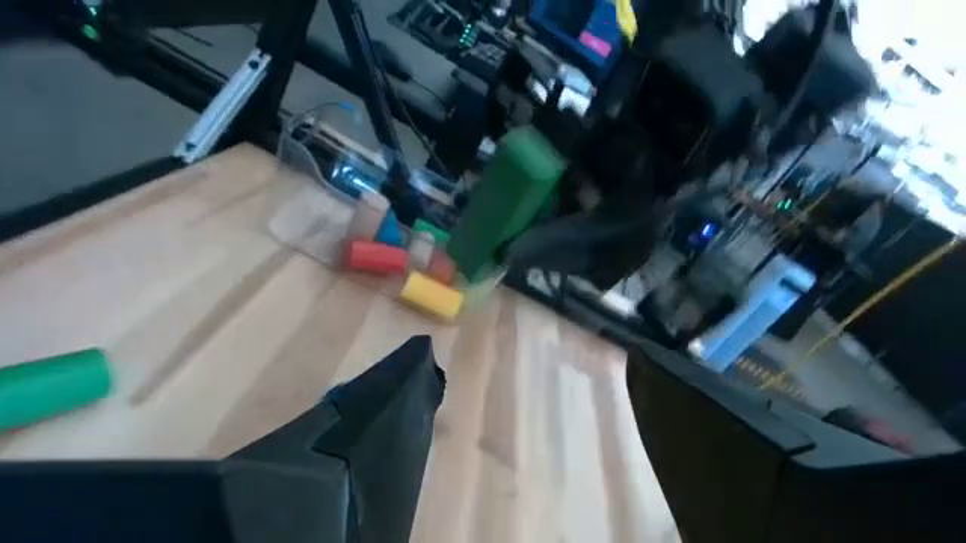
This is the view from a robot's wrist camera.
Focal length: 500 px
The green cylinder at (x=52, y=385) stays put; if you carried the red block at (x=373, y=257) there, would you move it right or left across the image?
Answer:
left
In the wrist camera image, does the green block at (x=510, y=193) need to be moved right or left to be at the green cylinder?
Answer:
left
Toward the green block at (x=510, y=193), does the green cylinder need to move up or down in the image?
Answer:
up
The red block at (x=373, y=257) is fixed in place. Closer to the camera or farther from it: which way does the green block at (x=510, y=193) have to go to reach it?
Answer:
farther
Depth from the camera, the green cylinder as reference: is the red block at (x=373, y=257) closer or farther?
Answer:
farther
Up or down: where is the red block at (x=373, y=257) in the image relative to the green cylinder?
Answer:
up
